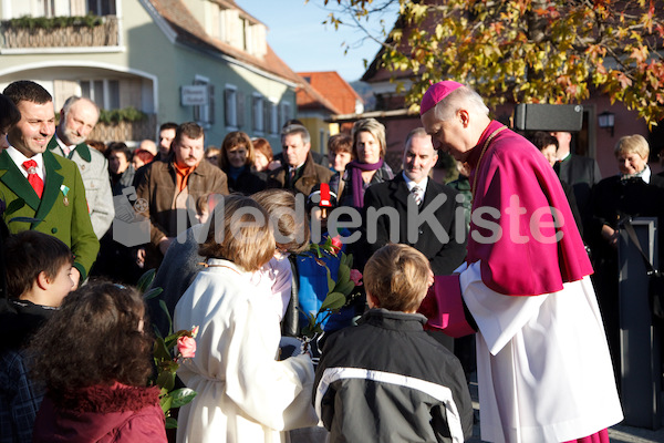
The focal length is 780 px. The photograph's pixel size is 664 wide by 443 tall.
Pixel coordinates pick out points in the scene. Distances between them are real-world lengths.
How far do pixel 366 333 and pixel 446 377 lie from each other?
0.37m

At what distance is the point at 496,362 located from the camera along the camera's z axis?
11.5 feet

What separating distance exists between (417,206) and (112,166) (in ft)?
16.5

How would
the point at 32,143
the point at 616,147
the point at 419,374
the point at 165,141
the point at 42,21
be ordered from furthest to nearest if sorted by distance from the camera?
the point at 42,21 → the point at 165,141 → the point at 616,147 → the point at 32,143 → the point at 419,374

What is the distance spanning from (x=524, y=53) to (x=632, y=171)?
4.27 metres

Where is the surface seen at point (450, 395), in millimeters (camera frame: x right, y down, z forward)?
(484, 710, 3158)

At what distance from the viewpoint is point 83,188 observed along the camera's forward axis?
4598mm

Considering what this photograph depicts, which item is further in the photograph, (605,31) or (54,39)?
(54,39)

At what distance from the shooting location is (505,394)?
344 centimetres

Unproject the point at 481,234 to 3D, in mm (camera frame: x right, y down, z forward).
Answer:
(664, 56, 3436)

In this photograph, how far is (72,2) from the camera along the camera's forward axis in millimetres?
29281

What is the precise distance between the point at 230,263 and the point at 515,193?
4.12 feet

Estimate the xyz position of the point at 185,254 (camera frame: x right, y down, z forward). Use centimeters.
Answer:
(-72, 16, 381)

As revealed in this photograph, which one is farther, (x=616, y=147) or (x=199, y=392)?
(x=616, y=147)

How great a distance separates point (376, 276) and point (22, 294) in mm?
1432

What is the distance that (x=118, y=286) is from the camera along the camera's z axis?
267 cm

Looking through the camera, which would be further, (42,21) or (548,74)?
(42,21)

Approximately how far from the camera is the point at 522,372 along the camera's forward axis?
11.2 feet

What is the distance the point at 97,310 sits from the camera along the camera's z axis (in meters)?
2.55

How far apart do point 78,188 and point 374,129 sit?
2803mm

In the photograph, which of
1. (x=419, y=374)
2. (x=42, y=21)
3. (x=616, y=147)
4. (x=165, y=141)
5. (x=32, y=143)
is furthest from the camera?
(x=42, y=21)

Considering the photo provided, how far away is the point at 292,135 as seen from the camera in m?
7.11

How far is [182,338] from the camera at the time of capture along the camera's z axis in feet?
9.37
